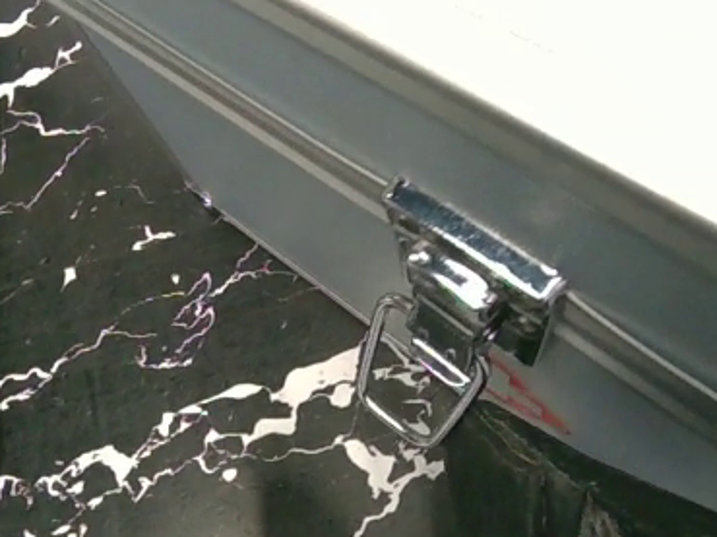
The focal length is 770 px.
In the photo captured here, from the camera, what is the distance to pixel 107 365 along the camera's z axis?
0.255 meters

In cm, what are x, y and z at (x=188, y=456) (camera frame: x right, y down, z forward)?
(-5.4, 6.0, 23.8)

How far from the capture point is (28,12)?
32.7 cm

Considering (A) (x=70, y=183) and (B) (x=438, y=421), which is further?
(A) (x=70, y=183)

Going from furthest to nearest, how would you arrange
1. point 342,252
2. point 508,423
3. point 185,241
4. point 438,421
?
point 185,241 → point 438,421 → point 342,252 → point 508,423

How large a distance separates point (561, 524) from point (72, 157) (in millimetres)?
250

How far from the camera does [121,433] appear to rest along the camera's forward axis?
9.63 inches

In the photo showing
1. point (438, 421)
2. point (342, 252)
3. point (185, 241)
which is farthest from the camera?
point (185, 241)

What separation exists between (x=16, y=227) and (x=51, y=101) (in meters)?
0.057

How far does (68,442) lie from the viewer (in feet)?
0.808

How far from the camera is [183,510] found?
0.231m

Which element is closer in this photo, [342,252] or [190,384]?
[342,252]

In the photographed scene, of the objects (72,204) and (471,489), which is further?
(72,204)

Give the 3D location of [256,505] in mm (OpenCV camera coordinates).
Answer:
(-31, 73, 228)

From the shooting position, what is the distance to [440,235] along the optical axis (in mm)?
127

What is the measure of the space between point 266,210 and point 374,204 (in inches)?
2.67

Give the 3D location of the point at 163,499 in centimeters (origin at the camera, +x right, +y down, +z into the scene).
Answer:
(-6.2, 7.4, 23.4)

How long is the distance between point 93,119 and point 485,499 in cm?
23.4

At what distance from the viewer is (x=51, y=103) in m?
0.304

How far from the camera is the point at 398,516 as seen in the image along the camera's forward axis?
0.221 meters

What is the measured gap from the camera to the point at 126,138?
29.1 cm
